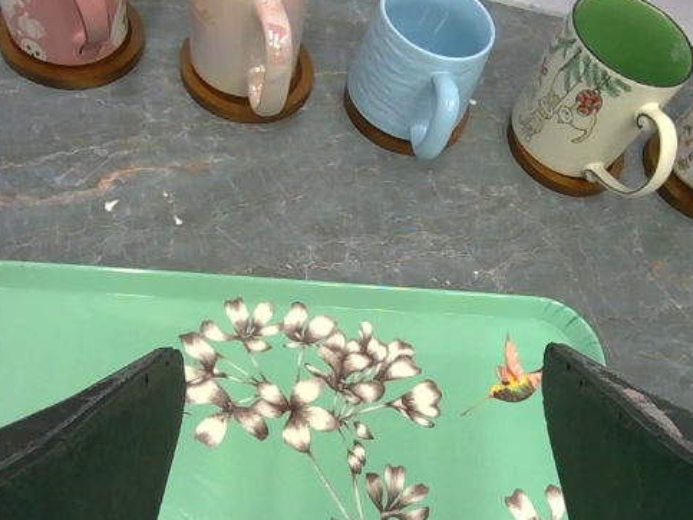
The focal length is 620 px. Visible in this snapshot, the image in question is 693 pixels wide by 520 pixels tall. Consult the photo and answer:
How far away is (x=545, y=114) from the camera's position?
49.9 cm

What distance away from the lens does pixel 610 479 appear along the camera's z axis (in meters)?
0.104

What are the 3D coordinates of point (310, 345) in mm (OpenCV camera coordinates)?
(-24, 58, 416)

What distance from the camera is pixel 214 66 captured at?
0.479 metres

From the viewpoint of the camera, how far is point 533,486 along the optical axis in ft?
1.303

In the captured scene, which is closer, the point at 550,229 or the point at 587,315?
the point at 587,315

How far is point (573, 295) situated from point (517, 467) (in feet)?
0.499

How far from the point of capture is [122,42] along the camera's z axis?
19.60 inches

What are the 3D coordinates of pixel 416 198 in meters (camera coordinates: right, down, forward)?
(0.057, -0.049, 0.500)

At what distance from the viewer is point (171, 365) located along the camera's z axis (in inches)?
5.50

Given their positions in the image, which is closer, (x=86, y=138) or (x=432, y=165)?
(x=86, y=138)

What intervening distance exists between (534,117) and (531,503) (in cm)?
30.3

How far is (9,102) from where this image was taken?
0.469m

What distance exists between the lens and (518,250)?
0.494 metres

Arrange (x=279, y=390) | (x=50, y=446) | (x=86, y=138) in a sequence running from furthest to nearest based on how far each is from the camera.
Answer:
(x=86, y=138) > (x=279, y=390) > (x=50, y=446)

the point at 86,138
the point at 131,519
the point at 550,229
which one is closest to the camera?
the point at 131,519

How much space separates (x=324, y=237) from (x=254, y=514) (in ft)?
0.658

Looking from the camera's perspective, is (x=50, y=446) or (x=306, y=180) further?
(x=306, y=180)

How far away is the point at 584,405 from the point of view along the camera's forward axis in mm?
116

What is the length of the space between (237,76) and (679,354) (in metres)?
0.405

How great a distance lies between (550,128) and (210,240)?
0.284 m

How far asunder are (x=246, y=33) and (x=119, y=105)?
0.122 m

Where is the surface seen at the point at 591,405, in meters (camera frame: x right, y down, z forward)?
(0.046, 0.027, 0.113)
